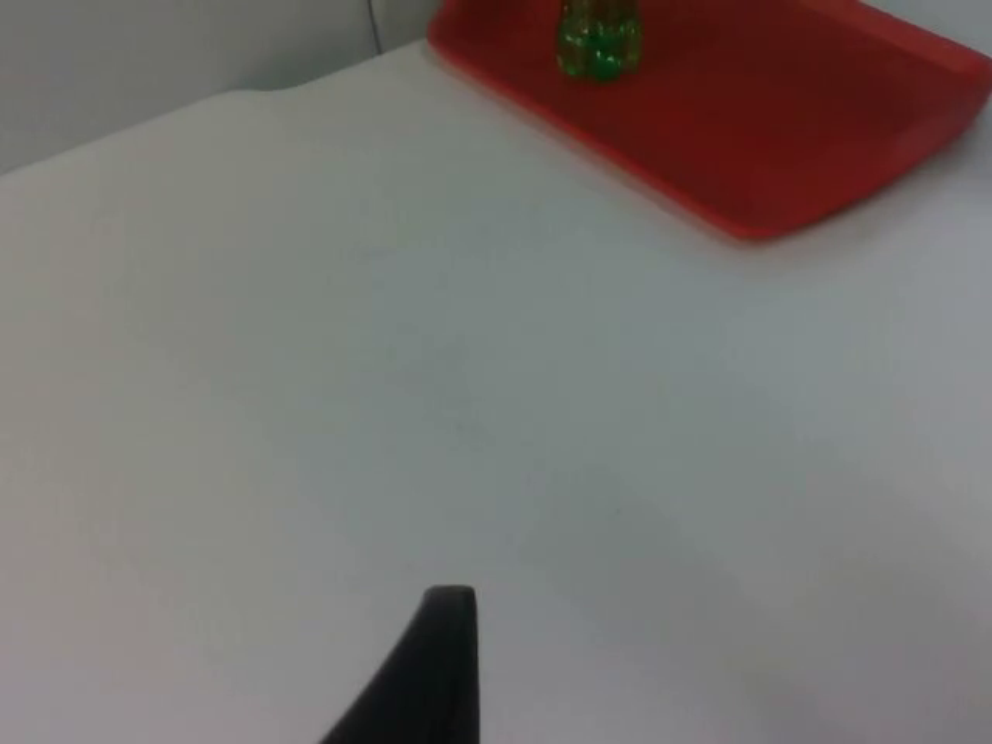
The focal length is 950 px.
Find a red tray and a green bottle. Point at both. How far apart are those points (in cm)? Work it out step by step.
Red tray: pixel (766, 112), depth ≈ 65.5 cm
Green bottle: pixel (600, 31), depth ≈ 67.1 cm
Difference in the image plane ≈ 12.7 cm
Depth difference = 67.1 − 65.5 = 1.6 cm
Distance = √(difference in the image plane² + depth difference²) = √(12.7² + 1.6²) = 12.8 cm
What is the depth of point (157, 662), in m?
0.43
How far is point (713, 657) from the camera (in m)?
0.41
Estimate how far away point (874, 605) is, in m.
0.42
